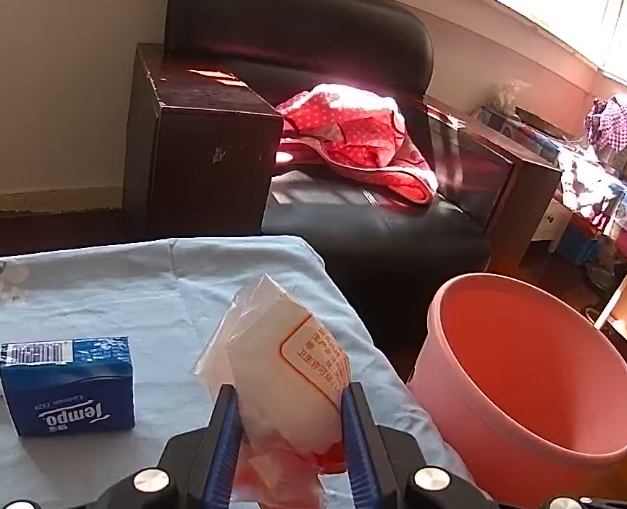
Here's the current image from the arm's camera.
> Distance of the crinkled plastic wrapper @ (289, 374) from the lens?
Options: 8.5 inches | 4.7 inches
4.7 inches
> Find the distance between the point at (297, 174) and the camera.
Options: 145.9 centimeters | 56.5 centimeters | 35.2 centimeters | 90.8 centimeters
90.8 centimeters
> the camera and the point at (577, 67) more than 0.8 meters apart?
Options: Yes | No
Yes
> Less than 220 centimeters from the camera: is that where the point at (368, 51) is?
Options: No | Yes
Yes
